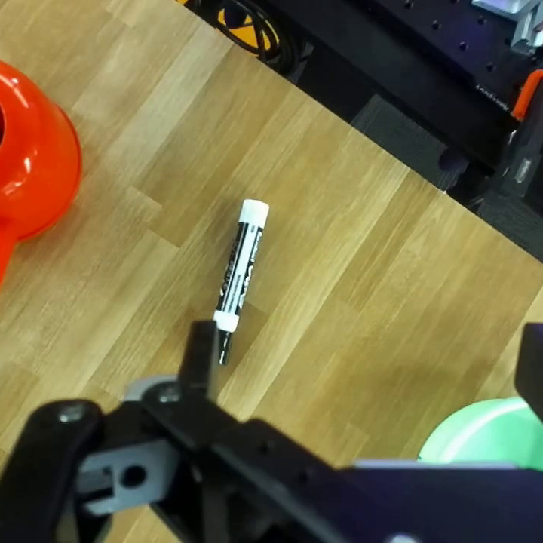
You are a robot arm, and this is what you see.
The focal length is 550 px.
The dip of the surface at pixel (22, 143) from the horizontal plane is 42 degrees.
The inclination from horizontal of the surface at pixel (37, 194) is 77 degrees.
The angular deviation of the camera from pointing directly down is 7 degrees.
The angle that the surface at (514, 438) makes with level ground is 26 degrees.
